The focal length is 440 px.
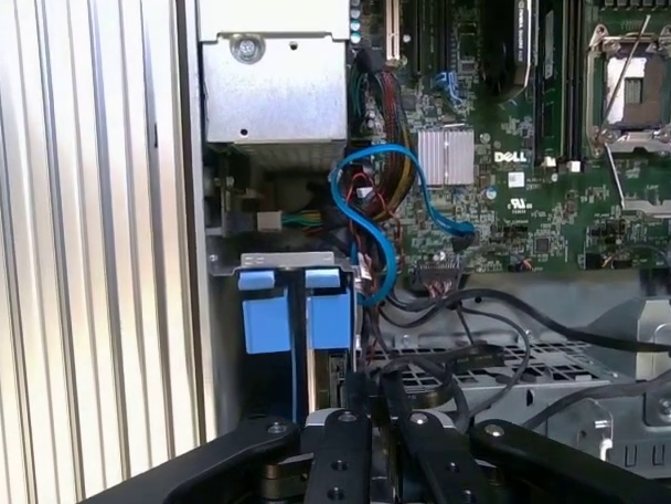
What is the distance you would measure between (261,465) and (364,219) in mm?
165

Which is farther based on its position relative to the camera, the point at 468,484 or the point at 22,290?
the point at 22,290

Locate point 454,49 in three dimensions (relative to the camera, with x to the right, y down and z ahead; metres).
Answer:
(0.091, -0.156, 0.336)

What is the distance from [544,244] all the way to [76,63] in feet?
1.310

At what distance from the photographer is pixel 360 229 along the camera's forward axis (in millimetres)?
292

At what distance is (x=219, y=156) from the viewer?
0.702 feet

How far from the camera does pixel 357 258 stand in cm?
29.9

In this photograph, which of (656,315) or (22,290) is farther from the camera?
(22,290)

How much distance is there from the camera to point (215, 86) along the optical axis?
190mm

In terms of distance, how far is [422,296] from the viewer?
354 mm

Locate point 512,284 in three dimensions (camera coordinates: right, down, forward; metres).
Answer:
(0.150, 0.028, 0.370)

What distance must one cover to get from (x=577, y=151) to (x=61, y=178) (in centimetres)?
40.5

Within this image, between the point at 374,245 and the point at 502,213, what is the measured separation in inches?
4.97

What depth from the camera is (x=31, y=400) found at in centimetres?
35.2

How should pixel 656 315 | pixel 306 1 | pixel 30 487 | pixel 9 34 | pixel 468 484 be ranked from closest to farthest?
1. pixel 468 484
2. pixel 306 1
3. pixel 656 315
4. pixel 9 34
5. pixel 30 487

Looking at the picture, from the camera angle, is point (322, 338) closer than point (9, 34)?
Yes

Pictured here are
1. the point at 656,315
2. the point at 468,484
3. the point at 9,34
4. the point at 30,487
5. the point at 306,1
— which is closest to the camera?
the point at 468,484

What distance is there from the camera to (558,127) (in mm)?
320

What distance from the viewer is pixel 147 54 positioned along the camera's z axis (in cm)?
34.4

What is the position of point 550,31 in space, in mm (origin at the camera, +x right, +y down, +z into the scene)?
(162, -166, 328)

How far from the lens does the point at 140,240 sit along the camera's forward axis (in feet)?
1.156

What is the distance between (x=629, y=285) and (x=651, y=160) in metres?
0.106

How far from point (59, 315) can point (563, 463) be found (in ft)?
1.240
